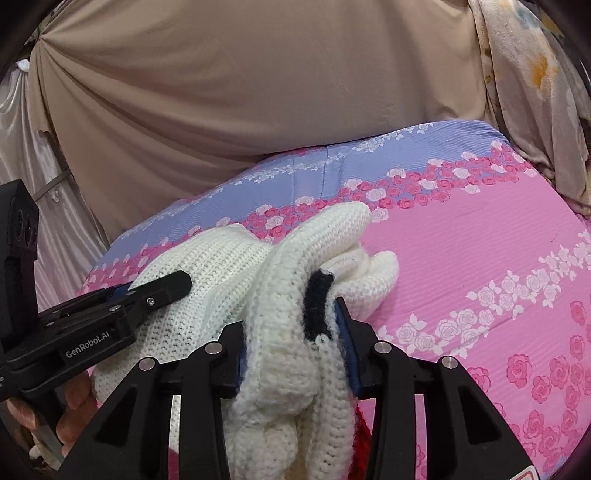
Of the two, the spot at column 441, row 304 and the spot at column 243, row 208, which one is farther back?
spot at column 243, row 208
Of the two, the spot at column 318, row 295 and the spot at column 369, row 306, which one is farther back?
spot at column 369, row 306
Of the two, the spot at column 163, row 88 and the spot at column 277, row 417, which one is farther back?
spot at column 163, row 88
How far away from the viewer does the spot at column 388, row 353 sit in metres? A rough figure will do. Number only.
0.07
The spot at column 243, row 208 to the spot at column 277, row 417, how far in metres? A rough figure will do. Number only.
0.48
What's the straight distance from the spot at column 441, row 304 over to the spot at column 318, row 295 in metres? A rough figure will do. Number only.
0.18
